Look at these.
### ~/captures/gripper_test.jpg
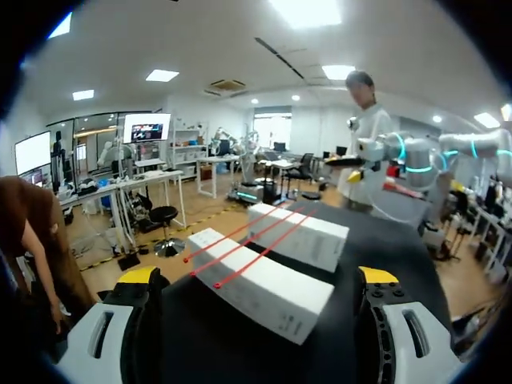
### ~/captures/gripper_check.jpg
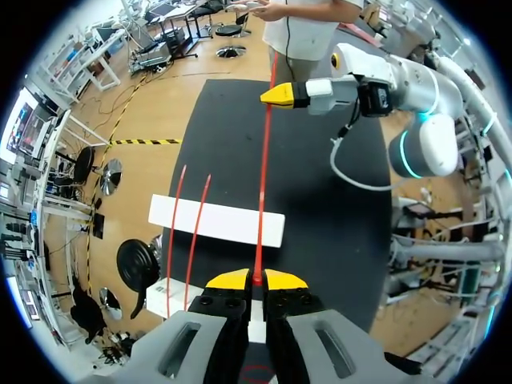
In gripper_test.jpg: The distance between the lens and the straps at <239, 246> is 30 cm.
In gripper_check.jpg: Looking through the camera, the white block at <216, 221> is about 31 cm away.
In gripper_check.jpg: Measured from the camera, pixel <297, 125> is 48 cm away.
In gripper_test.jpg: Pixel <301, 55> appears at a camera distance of 197 cm.
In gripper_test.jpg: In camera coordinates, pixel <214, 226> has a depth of 218 cm.
